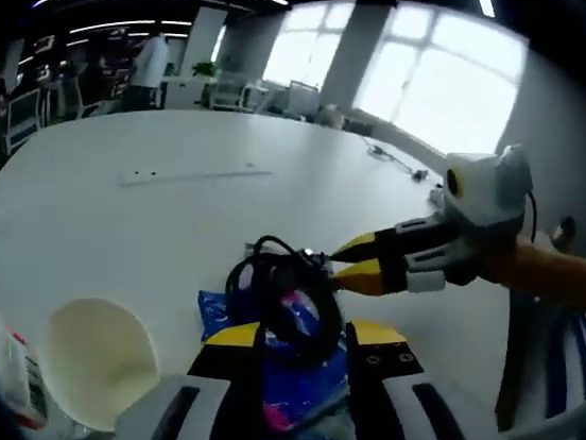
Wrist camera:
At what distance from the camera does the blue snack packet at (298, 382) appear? 5.2 in
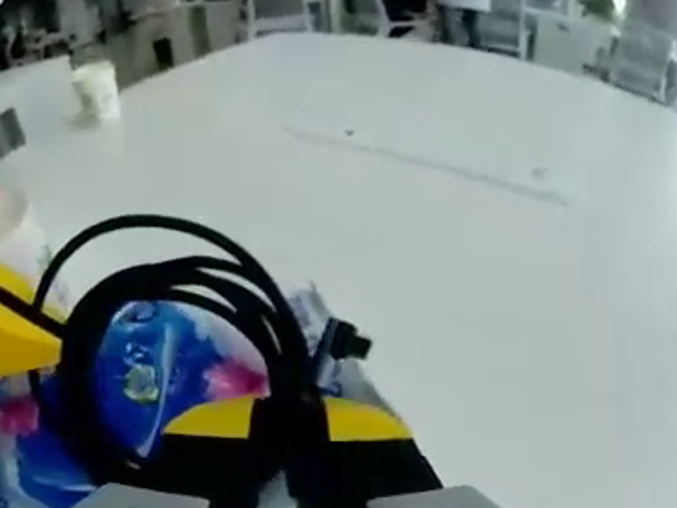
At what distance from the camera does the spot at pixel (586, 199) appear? 11.8 in
